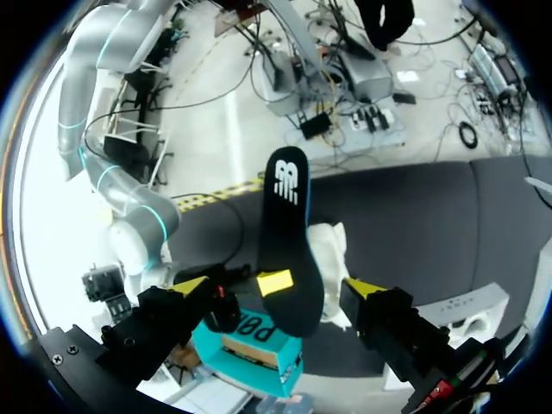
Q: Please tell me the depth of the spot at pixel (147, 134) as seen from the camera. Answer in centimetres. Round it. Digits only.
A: 232
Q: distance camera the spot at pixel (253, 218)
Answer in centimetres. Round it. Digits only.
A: 54
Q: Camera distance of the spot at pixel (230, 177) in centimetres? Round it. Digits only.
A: 155
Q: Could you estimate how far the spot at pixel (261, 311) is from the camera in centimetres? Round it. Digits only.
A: 55
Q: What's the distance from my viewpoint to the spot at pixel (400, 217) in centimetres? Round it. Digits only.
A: 35
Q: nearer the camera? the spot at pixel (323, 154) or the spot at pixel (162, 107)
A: spot at pixel (323, 154)
